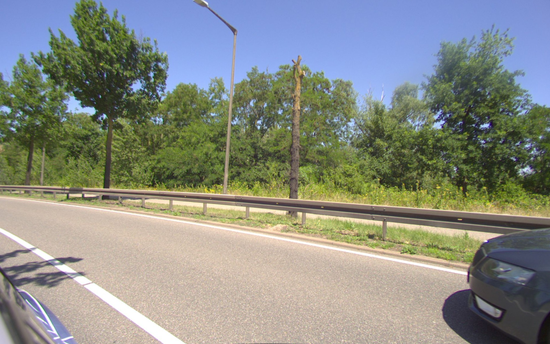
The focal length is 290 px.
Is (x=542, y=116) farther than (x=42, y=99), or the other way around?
(x=42, y=99)

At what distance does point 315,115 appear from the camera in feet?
80.2

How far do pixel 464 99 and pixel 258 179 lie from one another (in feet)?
49.4

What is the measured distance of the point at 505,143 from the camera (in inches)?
575

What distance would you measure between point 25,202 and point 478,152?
25335mm

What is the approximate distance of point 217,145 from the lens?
2623 centimetres

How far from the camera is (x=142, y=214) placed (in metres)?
10.3

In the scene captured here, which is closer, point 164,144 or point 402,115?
point 402,115

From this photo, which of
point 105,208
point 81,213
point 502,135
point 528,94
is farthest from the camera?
point 528,94

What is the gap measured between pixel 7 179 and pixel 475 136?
184 feet

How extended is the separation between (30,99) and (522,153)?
30.8m

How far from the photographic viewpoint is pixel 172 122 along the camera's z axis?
3440 cm

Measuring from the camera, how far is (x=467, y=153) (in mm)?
15790

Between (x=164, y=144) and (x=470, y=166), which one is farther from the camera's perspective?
(x=164, y=144)

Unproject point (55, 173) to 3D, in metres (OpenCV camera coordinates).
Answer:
(-31.05, 0.40, 41.15)

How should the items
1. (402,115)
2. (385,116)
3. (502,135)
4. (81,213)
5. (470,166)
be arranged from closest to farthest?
(81,213), (502,135), (470,166), (385,116), (402,115)

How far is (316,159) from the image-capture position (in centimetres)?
2719

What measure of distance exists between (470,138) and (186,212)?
16.0m

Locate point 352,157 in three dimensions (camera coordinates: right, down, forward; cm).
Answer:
(673, -111, 2358)

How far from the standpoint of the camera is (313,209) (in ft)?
21.6

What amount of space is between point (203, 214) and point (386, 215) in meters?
6.24

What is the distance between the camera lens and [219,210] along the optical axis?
11045 millimetres

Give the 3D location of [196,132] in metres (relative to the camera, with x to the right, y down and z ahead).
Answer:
(-7.20, -3.68, 27.90)
